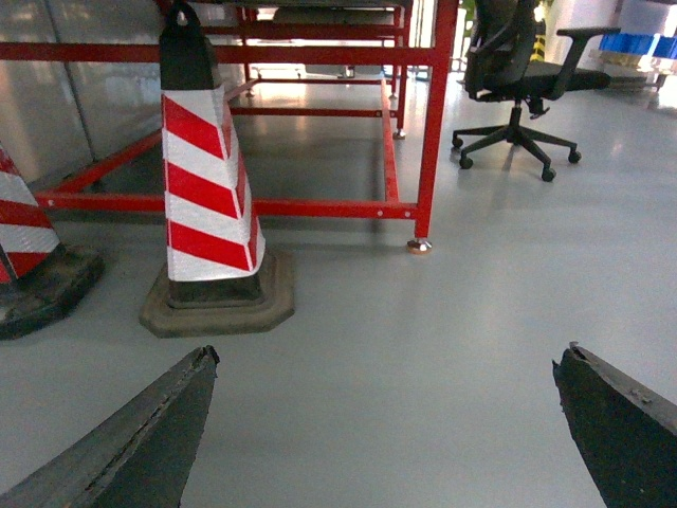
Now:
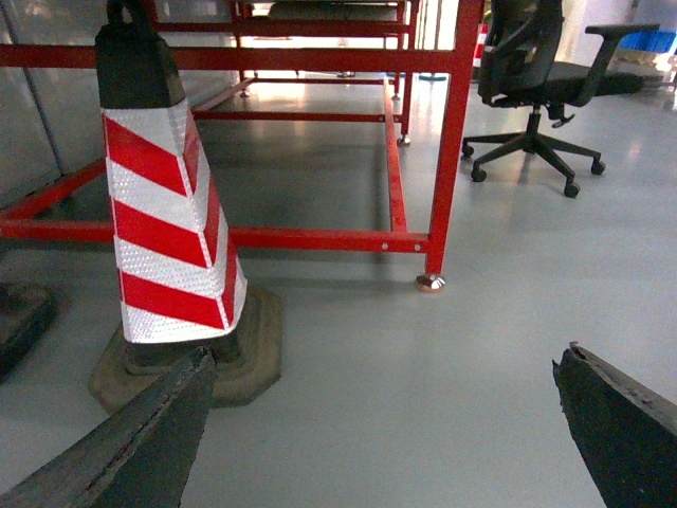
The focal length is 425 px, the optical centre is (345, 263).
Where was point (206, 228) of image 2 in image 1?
[237, 186]
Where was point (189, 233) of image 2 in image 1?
[224, 189]
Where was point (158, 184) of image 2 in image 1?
[201, 150]
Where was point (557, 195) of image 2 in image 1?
[537, 180]
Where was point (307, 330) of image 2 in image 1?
[315, 281]
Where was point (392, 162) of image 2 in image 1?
[388, 149]
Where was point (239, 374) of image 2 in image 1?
[261, 308]
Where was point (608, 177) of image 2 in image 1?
[584, 165]
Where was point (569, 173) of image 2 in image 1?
[546, 159]
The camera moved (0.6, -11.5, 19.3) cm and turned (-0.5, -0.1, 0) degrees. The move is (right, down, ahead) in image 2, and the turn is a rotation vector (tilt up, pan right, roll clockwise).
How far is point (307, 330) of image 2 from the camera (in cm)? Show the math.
In image 1: (315, 281)
Lens distortion: small
Corrected for the turn = (315, 281) rotated by (0.5, 0.1, 0) degrees = (316, 277)
Disparity in y = 277 - 330 = -53 px
Pixels from centre = 277 - 263 = 14 px
Depth = (focal length · move down - pixels from centre · move ahead) / disparity = (425 · (-11.5) - 14 · 19.3) / (-53) = (-4887.5 - 270.2) / (-53) = -5157.7 / (-53) = 97.3 cm
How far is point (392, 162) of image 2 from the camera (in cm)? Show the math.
In image 1: (388, 149)
Lens distortion: small
Corrected for the turn = (388, 149) rotated by (0.5, 0.1, 0) degrees = (389, 145)
Disparity in y = 145 - 162 = -17 px
Pixels from centre = 145 - 263 = -118 px
Depth = (focal length · move down - pixels from centre · move ahead) / disparity = (425 · (-11.5) - (-118) · 19.3) / (-17) = (-4887.5 - (-2277.4)) / (-17) = -2610.1 / (-17) = 153.5 cm
